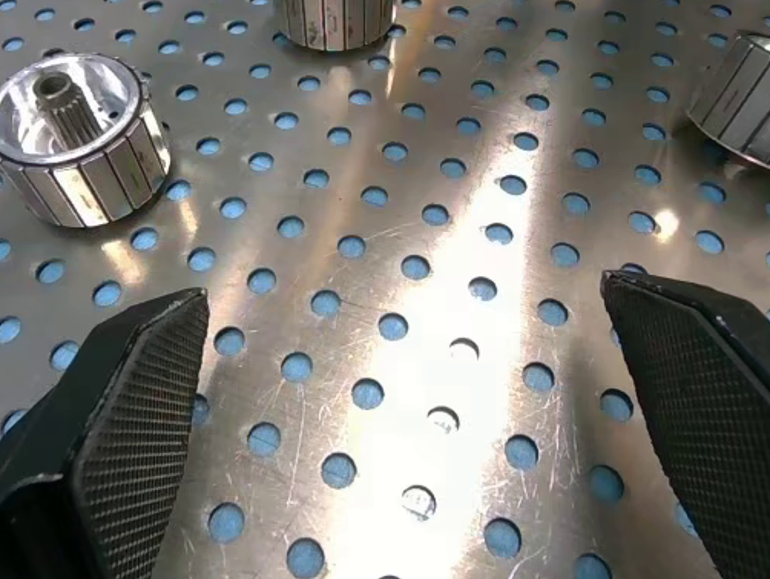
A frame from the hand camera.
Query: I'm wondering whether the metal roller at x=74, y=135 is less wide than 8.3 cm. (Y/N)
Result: Y
